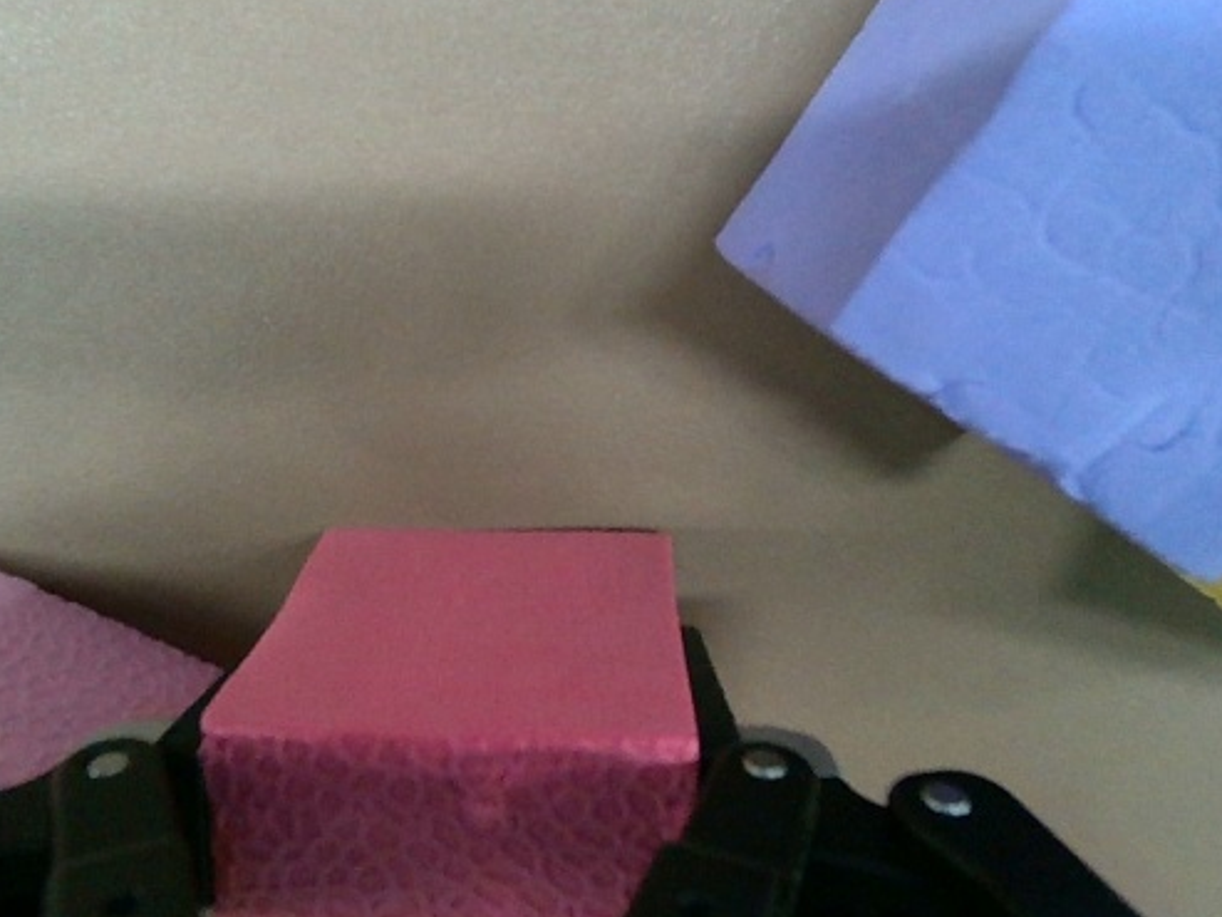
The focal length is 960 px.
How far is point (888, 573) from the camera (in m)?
0.174
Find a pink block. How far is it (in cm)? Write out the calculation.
Pixel: (452, 732)
Edges: (204, 724), (692, 724)
Span in pixels = 692 - 204 = 488 px
Real span ≈ 5.8 cm
Distance = focal length · real span / span in pixels = 960 · 5.8 / 488 = 11.4 cm
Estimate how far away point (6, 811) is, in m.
0.107
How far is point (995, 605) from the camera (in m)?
0.177
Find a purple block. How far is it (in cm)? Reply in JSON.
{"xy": [1042, 199], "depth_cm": 9.6}
